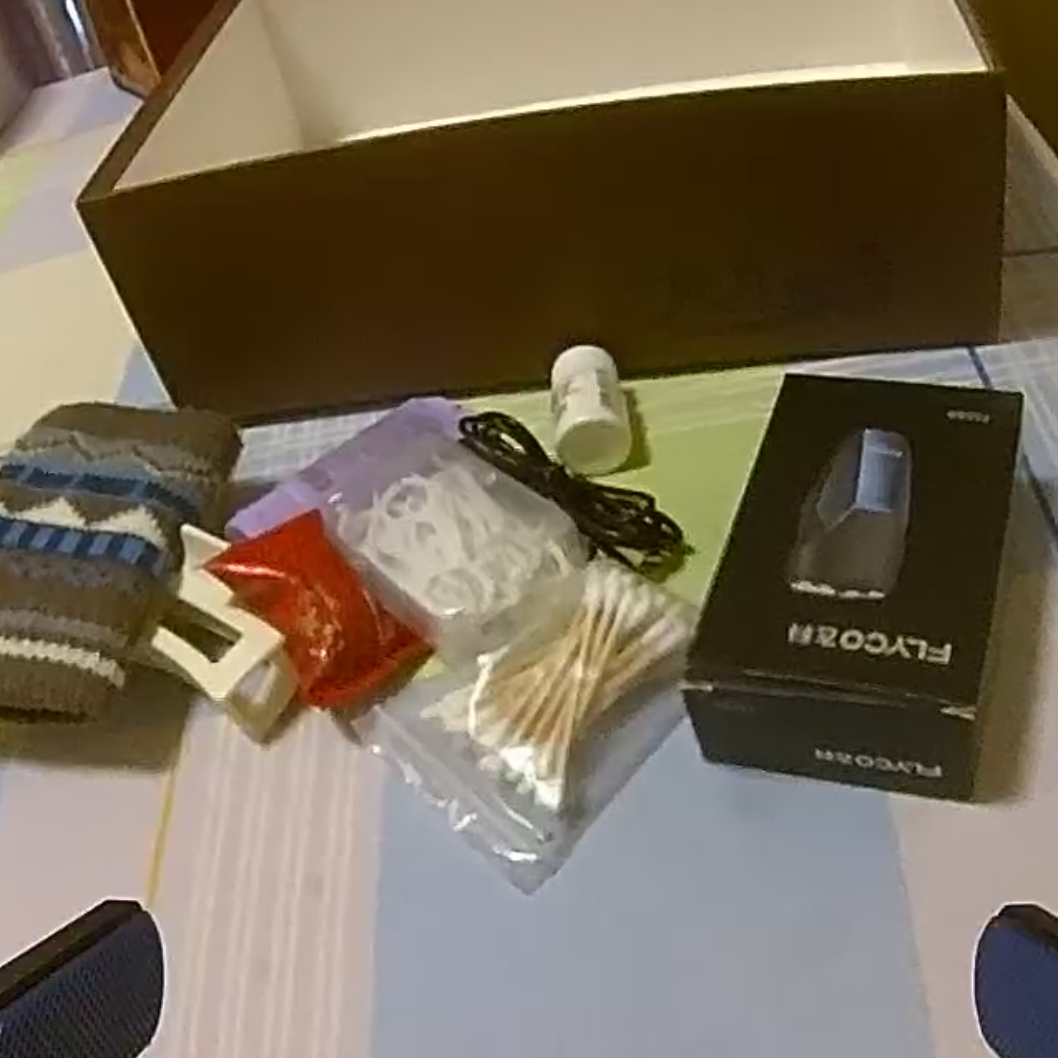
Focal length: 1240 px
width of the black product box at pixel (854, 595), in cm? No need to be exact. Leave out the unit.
8
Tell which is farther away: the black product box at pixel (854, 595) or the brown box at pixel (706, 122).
brown box
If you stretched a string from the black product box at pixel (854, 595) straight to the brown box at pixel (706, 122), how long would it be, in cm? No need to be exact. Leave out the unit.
17
